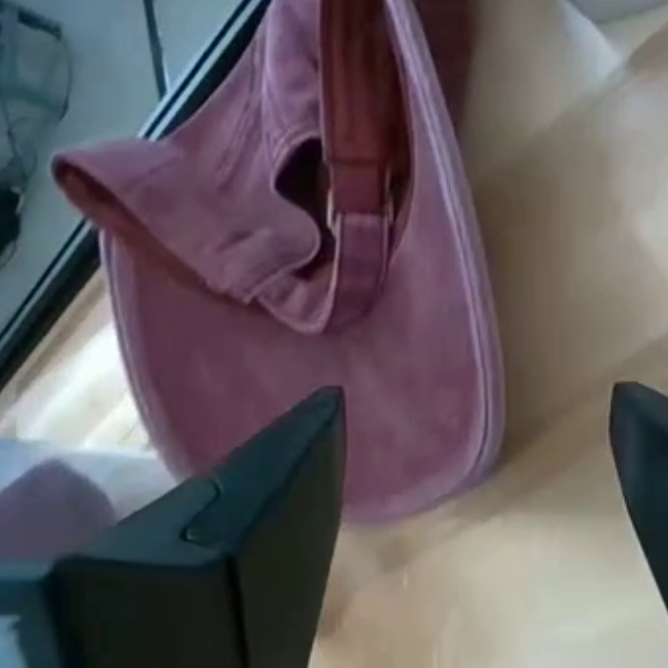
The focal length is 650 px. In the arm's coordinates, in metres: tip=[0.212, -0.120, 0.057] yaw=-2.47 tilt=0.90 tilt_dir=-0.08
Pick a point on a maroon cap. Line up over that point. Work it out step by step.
Maroon cap: at (319, 253)
Going straight down, the gripper lands at: (659, 428)
Offset right in the picture ≈ -0.115 m
Offset up in the picture ≈ 0.064 m
Picture right, in the arm's axes = (cos(yaw), sin(yaw)) = (cos(-2.47), sin(-2.47)) = (-0.783, -0.622)
Picture up, in the arm's axes = (-sin(yaw), cos(yaw)) = (0.622, -0.783)
Move = offset right · picture right + offset up · picture up = -0.115 · (-0.783, -0.622) + 0.064 · (0.622, -0.783) = (0.130, 0.021) m
Target = tip + move = (0.212, -0.120) + (0.130, 0.021) = (0.342, -0.099) m
Distance to move = √(0.130² + 0.021²) = 0.132 m
Lined up before moving (within 0.02 m)? 0.132 ≥ 0.02, so no
